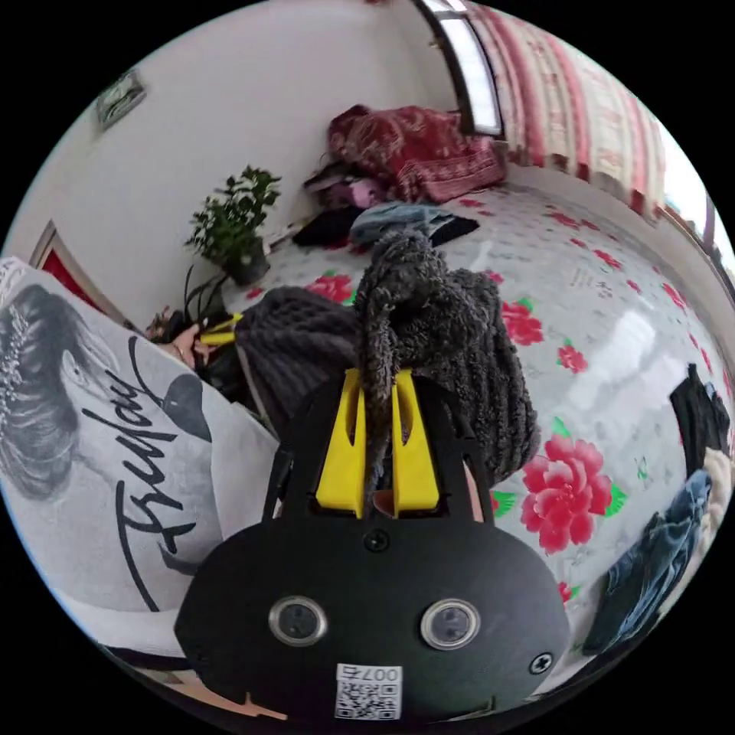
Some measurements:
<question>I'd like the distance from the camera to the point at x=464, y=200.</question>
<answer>0.873 m</answer>
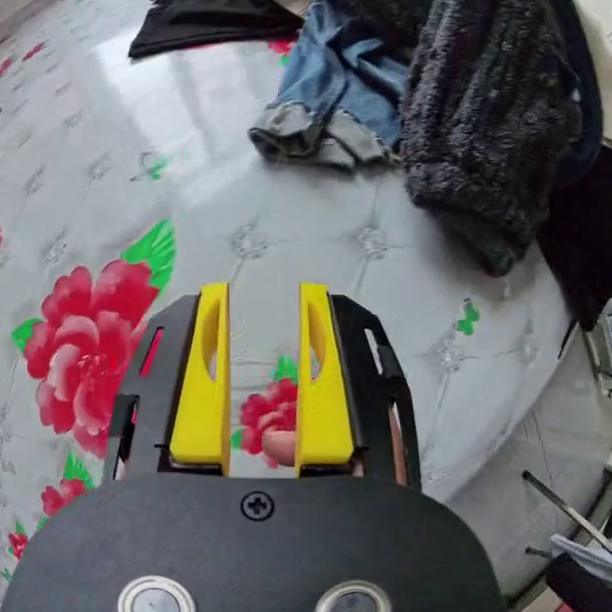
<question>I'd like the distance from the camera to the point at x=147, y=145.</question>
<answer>0.254 m</answer>
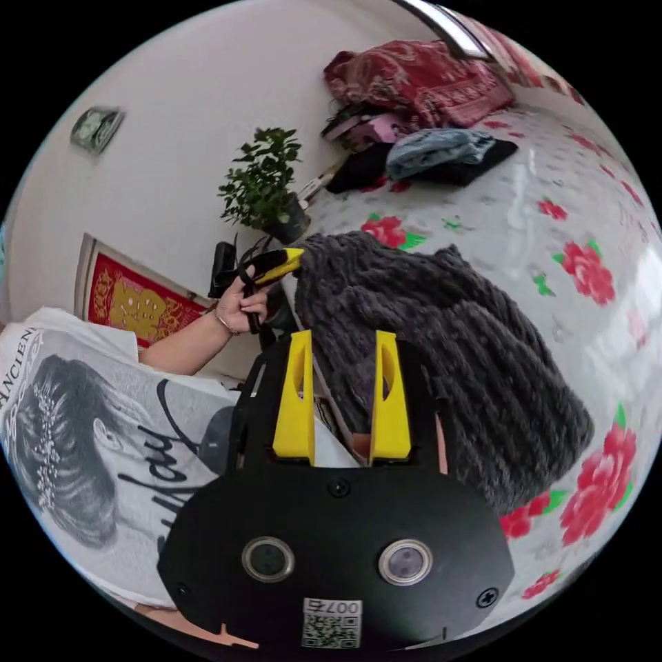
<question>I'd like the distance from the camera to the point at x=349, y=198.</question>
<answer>0.659 m</answer>
